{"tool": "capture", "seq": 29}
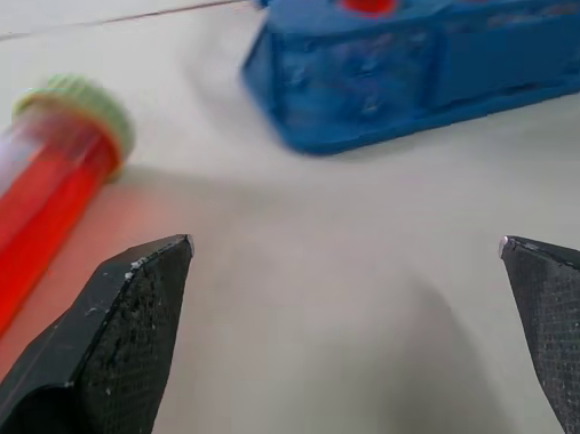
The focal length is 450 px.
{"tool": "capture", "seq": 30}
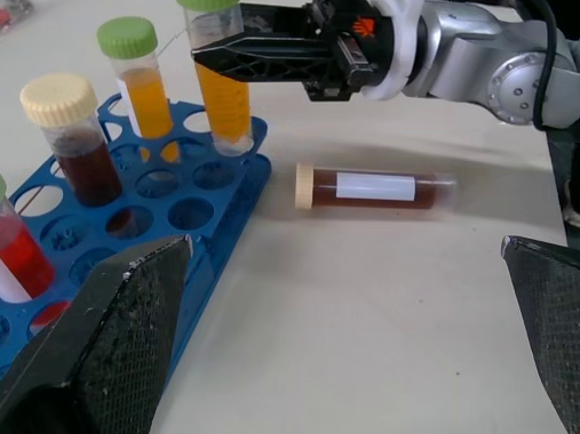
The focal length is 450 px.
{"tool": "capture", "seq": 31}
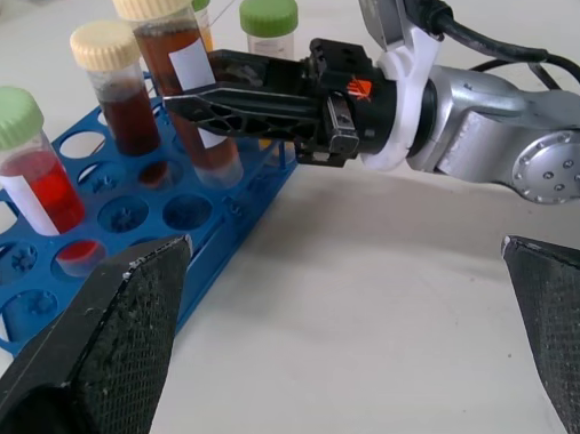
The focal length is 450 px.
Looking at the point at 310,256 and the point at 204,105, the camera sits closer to the point at 204,105.
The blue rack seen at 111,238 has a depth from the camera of 24.4 cm.
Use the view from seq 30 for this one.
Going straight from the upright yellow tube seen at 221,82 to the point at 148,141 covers 8.5 cm.
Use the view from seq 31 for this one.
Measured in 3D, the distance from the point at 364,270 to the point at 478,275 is 7.1 cm.
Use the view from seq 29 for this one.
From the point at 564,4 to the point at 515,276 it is 12.9 cm.
